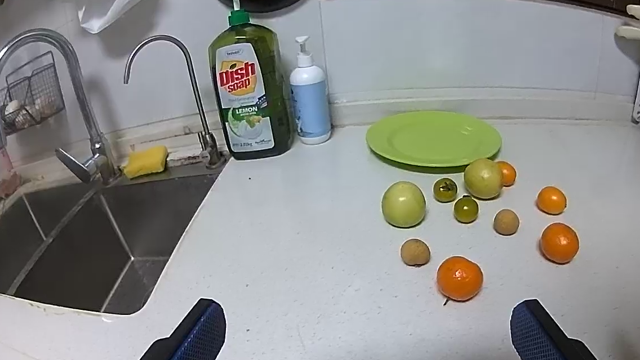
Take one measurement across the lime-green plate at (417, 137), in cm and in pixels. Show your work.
Actual size: about 22.2 cm
Opposite edges: (366, 139), (501, 139)
Size in pixels = 501 - 366 = 135 px
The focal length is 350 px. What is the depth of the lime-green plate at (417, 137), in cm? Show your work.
Distance = focal length * actual size / size in pixels = 350 * 22.2 / 135 = 57.6 cm
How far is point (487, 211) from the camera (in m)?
0.405
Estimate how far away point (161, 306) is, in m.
0.302
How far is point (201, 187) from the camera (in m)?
0.591
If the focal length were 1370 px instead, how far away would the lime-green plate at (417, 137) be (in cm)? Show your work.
Distance = focal length * actual size / size in pixels = 1370 * 22.2 / 135 = 225.3 cm
